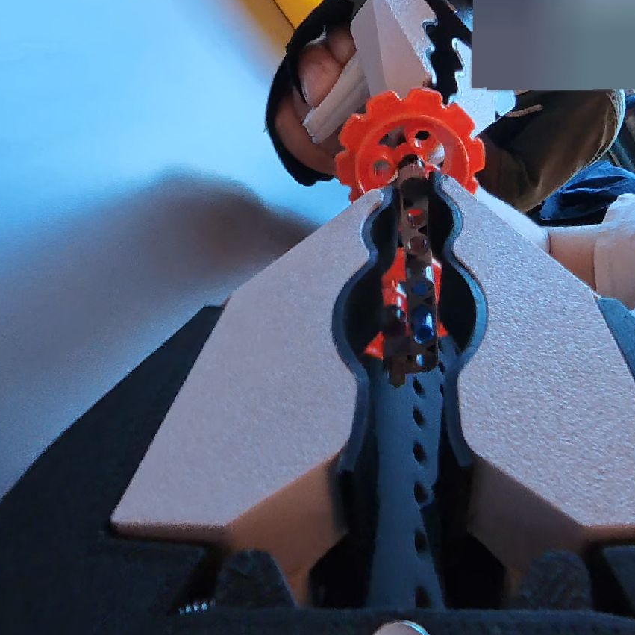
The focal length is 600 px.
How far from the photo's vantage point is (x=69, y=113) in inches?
8.56

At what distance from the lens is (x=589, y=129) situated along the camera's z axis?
97.9 centimetres

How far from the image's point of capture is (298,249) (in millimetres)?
109

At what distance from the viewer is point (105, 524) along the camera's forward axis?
0.240ft

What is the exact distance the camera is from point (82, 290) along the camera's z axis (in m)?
0.18

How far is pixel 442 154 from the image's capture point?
5.97 inches

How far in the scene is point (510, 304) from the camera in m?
0.09
